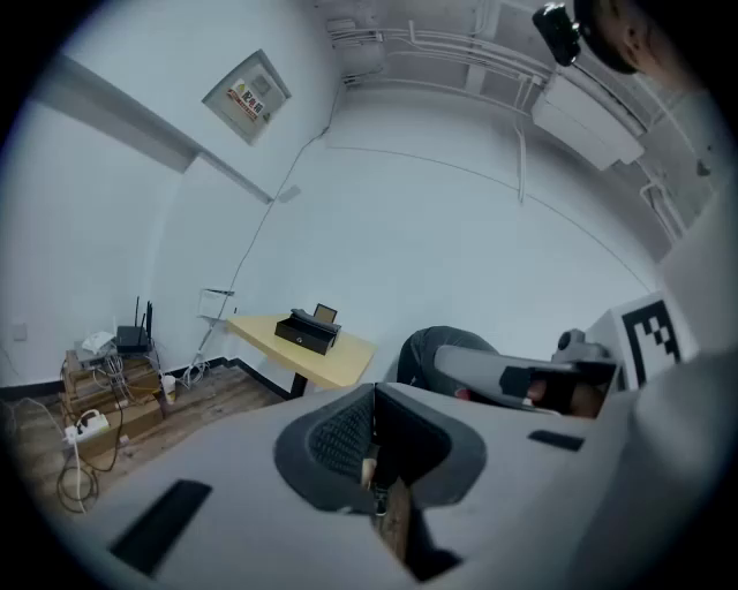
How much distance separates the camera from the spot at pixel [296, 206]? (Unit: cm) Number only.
126.0
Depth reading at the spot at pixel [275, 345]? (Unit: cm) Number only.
58.6
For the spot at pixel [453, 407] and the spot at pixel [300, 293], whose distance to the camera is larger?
spot at pixel [300, 293]
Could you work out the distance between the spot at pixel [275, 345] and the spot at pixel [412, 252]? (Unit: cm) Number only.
92.6
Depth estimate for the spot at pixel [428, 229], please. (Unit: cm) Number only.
108.3
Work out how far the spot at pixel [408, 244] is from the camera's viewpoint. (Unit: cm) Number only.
109.9
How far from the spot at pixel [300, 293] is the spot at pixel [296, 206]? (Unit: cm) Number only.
71.0
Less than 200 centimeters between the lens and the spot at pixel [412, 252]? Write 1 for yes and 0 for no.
1
